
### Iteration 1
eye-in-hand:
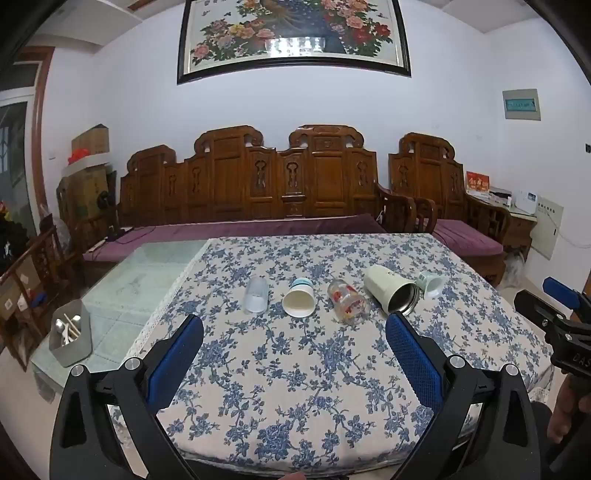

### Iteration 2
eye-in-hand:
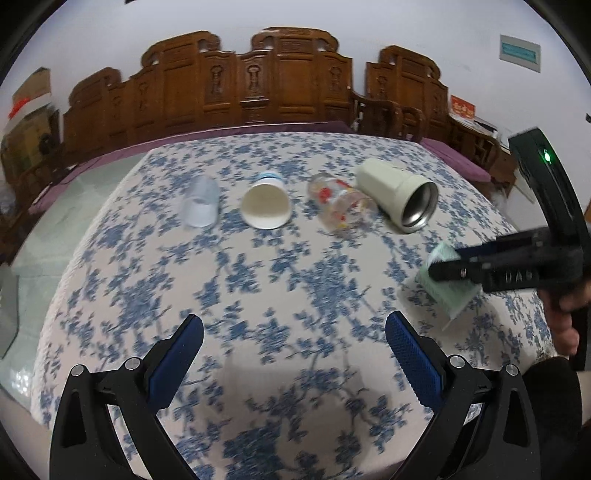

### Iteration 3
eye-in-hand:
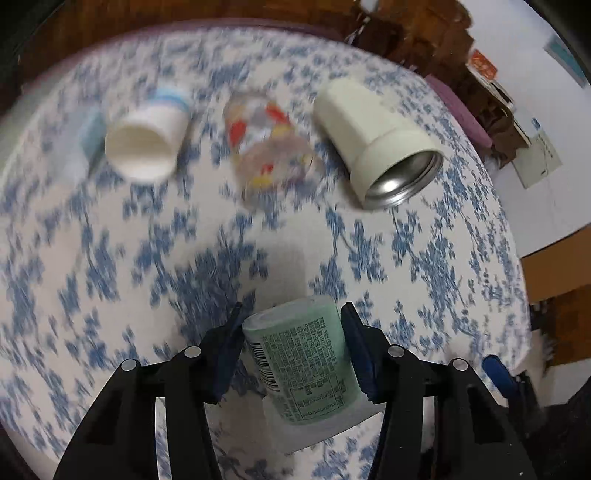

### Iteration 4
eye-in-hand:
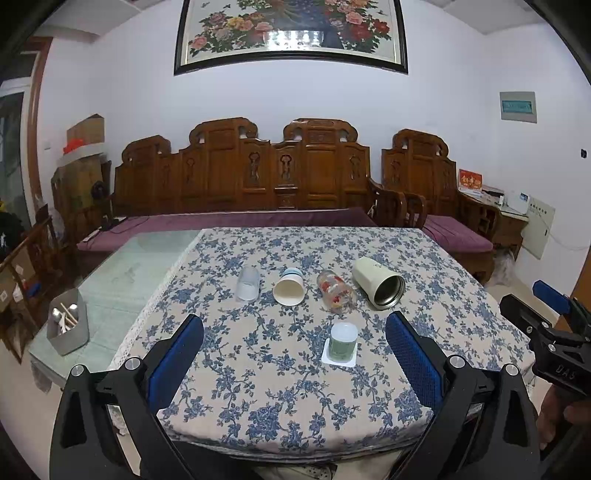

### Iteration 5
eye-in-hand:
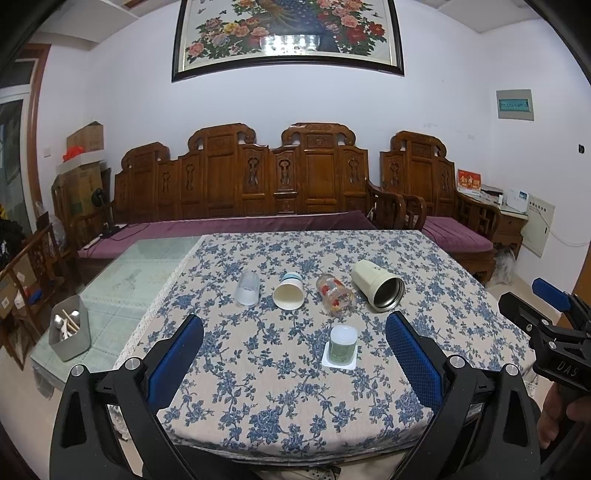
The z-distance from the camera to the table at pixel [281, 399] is 30.7cm.
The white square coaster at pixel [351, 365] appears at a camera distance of 36.6cm.
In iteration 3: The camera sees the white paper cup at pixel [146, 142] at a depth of 13.5cm.
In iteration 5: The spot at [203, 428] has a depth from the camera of 24.6cm.
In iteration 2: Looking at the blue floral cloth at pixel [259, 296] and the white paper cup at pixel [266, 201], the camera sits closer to the blue floral cloth.
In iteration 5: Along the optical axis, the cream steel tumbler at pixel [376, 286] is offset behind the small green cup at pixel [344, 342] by 11.4cm.
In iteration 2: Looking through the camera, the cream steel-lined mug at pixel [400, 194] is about 28.7cm away.
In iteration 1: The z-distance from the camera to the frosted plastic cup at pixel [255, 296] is 49.7cm.
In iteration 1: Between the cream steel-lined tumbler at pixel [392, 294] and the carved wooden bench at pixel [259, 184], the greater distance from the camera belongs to the carved wooden bench.
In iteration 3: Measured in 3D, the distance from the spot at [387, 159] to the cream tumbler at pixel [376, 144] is 1.7cm.
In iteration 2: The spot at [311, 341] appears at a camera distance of 20.7cm.
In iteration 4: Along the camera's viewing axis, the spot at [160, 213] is 156.3cm out.
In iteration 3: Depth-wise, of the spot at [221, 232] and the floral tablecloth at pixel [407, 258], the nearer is the spot at [221, 232].
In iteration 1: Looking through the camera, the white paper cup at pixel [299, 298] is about 47.6cm away.
